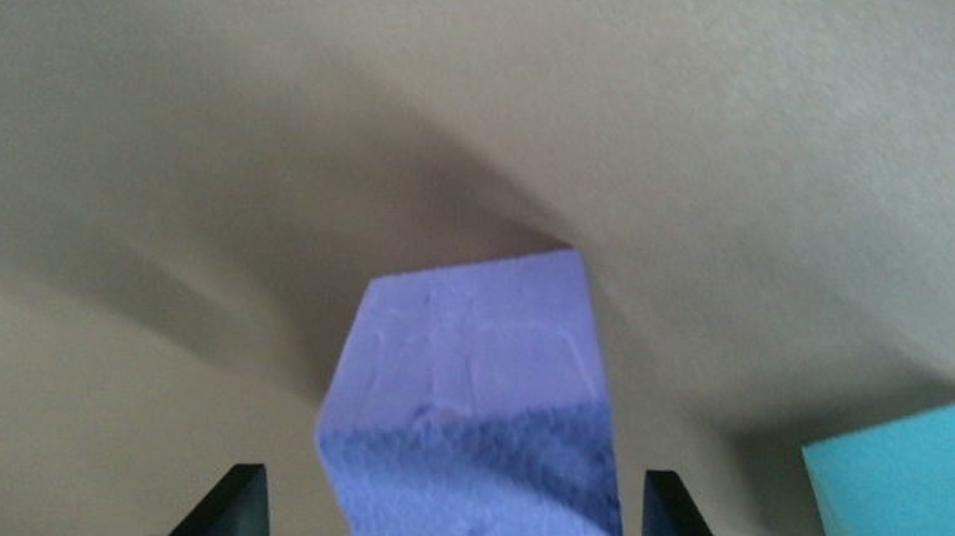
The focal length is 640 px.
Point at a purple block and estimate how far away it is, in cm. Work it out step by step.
Position in the image: (464, 432)
Endpoints: (322, 458), (609, 415)
Size in the image = sqrt((609 - 322)^2 + (458 - 415)^2) = 290 px
Actual size ≈ 5.7 cm
Depth = focal length * actual size / size in the image = 640 * 5.7 / 290 = 12.6 cm
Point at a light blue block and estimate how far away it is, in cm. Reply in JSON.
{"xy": [917, 492], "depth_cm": 17.9}
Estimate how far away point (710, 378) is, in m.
0.19
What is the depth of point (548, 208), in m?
0.17
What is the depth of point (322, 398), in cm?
19.8
